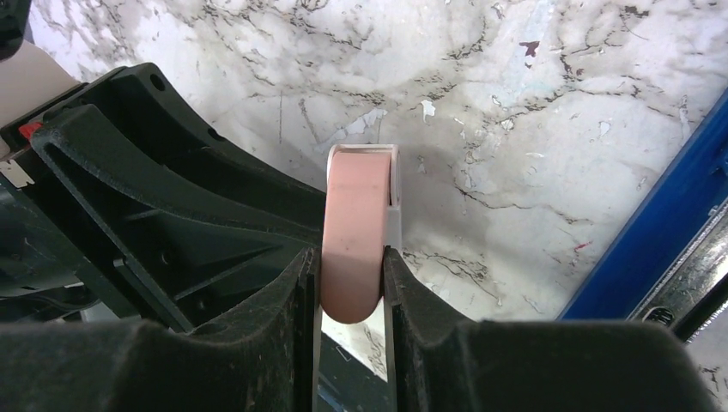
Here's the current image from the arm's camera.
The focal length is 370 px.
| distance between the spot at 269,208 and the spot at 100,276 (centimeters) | 6.9 |
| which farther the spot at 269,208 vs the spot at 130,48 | spot at 130,48 |
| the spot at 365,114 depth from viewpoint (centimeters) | 18.5 |
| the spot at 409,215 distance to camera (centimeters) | 18.9 |
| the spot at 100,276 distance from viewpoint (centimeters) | 14.1 |
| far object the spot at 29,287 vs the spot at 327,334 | spot at 327,334 |
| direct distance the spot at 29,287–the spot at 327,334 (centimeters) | 16.8 |
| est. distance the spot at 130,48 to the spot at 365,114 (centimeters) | 23.5 |
